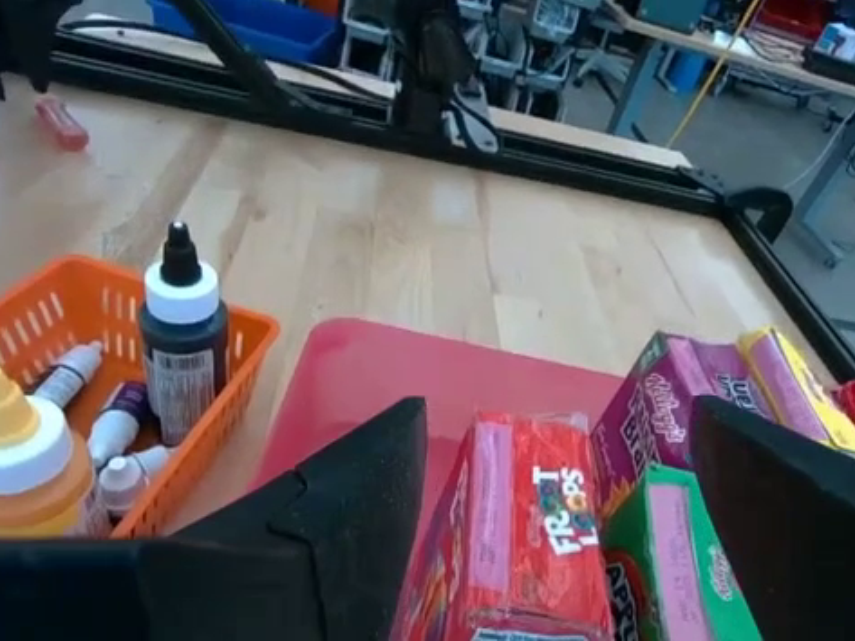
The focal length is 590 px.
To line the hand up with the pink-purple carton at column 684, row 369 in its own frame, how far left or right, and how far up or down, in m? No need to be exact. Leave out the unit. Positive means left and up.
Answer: -0.07, -0.05
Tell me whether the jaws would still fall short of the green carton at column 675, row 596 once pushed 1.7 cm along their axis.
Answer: yep
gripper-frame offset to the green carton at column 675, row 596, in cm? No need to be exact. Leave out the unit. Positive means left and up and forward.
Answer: -4, -8, 3
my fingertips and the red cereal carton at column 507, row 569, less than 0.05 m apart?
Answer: nope
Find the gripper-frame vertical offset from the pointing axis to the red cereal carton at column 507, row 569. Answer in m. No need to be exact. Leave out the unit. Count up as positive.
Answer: -0.06
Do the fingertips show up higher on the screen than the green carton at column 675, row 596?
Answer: yep
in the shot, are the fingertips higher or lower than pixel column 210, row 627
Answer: higher
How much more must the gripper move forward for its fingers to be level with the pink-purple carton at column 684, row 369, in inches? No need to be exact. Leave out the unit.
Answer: 5
